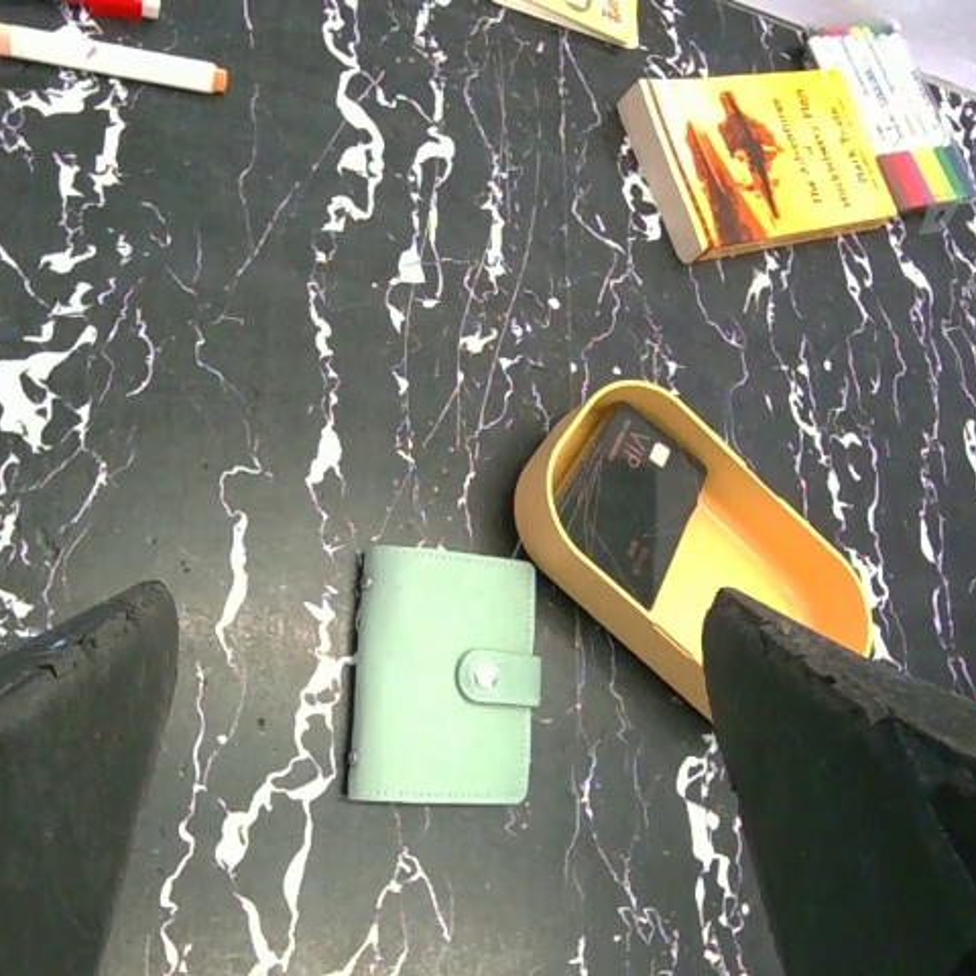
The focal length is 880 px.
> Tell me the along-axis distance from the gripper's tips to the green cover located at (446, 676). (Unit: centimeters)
Roughly 9.6 cm ahead of the tips.
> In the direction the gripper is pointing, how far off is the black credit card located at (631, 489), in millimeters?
The black credit card located at (631, 489) is 187 mm ahead.
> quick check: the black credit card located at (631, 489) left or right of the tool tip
It's right for the black credit card located at (631, 489).
